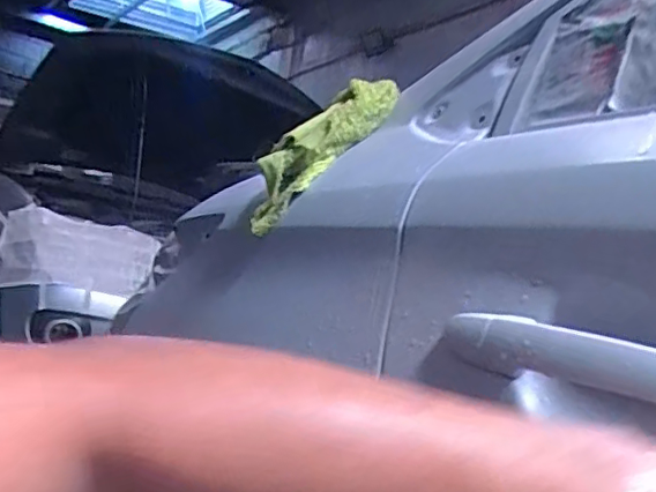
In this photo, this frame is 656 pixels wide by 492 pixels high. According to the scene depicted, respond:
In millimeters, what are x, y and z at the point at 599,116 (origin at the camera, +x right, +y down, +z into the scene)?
(205, -98, 488)

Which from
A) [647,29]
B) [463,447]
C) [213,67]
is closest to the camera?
[463,447]

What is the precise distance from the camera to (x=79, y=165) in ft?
7.859

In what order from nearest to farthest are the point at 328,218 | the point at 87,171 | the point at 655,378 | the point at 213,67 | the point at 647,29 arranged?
the point at 655,378, the point at 647,29, the point at 328,218, the point at 213,67, the point at 87,171

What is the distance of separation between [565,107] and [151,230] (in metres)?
1.789

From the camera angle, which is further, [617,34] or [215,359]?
[617,34]

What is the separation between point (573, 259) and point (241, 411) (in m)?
0.247

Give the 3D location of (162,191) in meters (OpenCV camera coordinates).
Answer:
(-0.696, -0.230, 2.714)

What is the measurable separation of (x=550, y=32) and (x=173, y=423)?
1.685 feet

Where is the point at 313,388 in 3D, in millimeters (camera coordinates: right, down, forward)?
(-6, 63, 286)

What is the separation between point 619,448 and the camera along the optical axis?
28.6cm

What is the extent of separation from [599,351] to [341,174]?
0.427 meters

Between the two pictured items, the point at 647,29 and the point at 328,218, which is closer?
the point at 647,29

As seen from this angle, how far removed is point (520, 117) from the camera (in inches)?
22.36

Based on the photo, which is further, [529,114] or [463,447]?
[529,114]

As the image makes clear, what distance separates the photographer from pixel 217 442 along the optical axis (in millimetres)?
263

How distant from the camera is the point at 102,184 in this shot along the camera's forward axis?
8.109ft

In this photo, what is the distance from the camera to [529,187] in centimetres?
48.1

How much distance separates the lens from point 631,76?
49.0 cm

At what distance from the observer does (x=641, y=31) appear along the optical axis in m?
0.498

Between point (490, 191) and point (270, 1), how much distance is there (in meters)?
2.506

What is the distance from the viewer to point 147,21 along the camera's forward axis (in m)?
2.721

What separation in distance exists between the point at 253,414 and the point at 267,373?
23 millimetres
